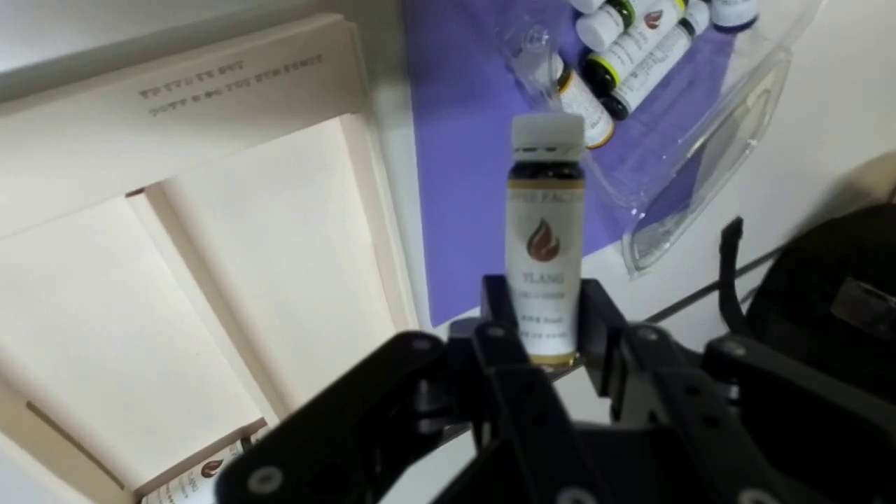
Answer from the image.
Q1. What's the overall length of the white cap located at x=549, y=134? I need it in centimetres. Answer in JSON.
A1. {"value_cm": 2.1}

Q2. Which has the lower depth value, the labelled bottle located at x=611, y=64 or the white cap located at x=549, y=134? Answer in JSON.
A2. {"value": "white cap"}

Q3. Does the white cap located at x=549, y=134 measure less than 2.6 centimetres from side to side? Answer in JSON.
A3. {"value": true}

